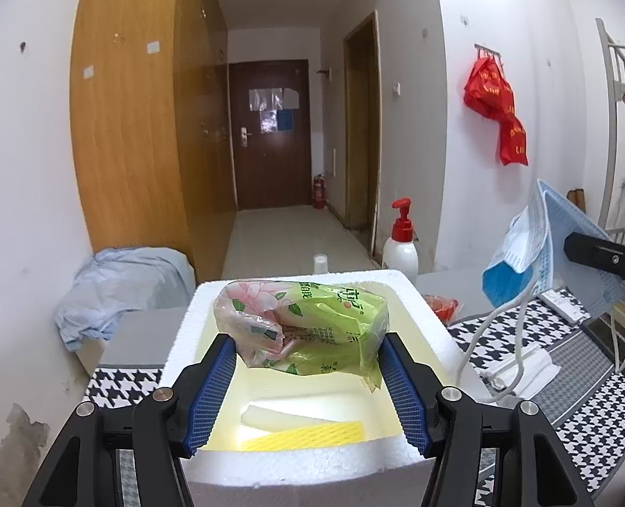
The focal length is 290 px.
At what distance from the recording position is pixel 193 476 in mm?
83

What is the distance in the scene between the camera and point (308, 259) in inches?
93.88

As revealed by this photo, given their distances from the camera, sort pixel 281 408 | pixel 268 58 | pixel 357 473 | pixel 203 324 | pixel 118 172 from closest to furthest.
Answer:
pixel 357 473 < pixel 203 324 < pixel 281 408 < pixel 118 172 < pixel 268 58

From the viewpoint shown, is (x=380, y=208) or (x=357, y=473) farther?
(x=380, y=208)

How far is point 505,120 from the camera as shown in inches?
44.53

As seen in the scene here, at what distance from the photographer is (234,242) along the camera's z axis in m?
2.758

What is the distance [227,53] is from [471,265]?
3657mm

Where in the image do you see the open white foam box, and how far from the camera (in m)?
(286, 473), 0.089 m

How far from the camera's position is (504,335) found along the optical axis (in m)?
0.371

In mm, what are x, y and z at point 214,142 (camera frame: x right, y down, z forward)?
(-814, -940, 2164)

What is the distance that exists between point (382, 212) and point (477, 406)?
2135 millimetres

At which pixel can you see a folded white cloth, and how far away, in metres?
(531,367), 0.286 metres

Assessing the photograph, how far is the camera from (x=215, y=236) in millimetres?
2023

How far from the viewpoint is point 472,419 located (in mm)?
60

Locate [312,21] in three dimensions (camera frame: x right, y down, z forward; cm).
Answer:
(1.4, -297.8, 274.3)

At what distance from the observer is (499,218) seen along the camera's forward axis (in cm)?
145.2

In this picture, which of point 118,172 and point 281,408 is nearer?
point 281,408

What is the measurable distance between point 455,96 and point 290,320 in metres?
1.485

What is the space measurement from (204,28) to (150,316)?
2.114 m
